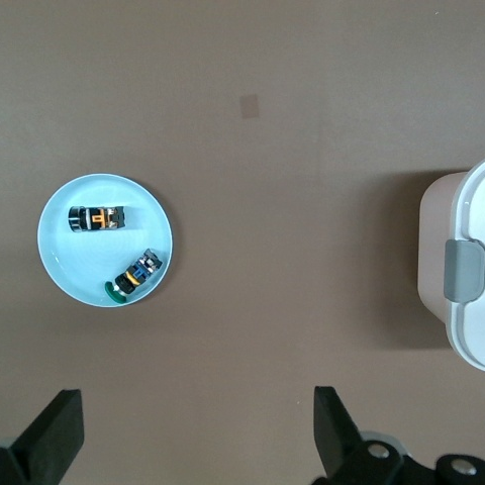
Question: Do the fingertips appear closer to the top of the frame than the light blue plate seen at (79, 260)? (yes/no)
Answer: No.

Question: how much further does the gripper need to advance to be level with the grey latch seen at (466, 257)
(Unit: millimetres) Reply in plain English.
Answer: About 233 mm, forward only.

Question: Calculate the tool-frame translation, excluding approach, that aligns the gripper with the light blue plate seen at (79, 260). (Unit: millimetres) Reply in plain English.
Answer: Adjust 197 mm left and 9 mm up.

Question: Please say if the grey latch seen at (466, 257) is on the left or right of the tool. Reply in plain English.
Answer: Confirmed: right.

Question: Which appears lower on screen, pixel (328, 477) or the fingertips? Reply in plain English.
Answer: Pixel (328, 477) is lower in the image.

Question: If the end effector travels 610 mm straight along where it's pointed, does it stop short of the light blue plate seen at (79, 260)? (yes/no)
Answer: No

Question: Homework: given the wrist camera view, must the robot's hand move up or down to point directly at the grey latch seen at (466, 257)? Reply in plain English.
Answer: Shift up.

